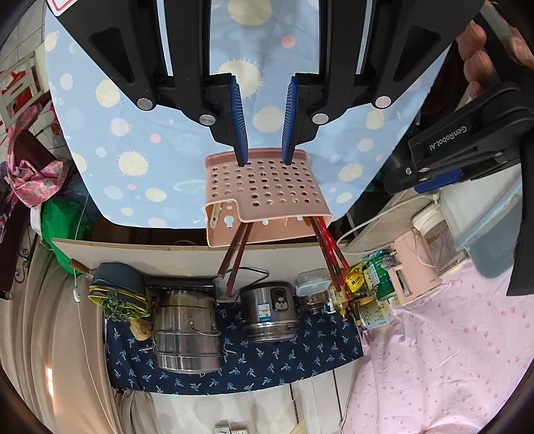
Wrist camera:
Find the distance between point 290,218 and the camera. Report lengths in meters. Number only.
0.351
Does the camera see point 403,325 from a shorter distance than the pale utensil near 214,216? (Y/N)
N
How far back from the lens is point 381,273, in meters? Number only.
0.730
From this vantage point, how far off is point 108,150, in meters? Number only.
0.280
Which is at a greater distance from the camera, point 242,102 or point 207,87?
point 242,102
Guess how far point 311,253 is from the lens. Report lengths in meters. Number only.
0.683
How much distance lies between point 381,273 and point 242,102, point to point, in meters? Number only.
0.803
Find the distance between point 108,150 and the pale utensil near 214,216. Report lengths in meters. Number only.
0.236
